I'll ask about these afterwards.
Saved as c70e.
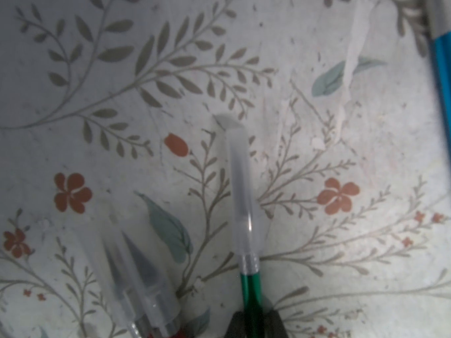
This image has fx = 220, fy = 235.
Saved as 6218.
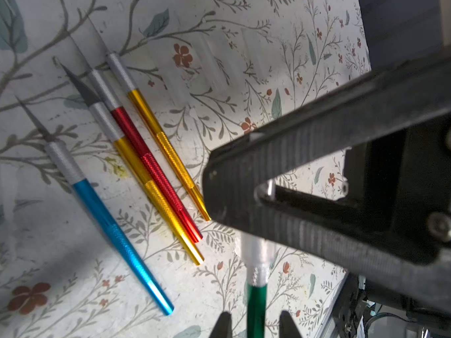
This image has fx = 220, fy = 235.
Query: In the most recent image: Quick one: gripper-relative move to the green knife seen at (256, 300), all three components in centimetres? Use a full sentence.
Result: The gripper-frame move from the fingertips to the green knife seen at (256, 300) is 0.1 centimetres to the right, 2.0 centimetres up and 0.6 centimetres back.
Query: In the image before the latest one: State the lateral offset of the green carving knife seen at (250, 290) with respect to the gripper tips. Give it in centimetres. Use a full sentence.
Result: The left/right displacement of the green carving knife seen at (250, 290) relative to the tool tip is 0.1 centimetres to the left.
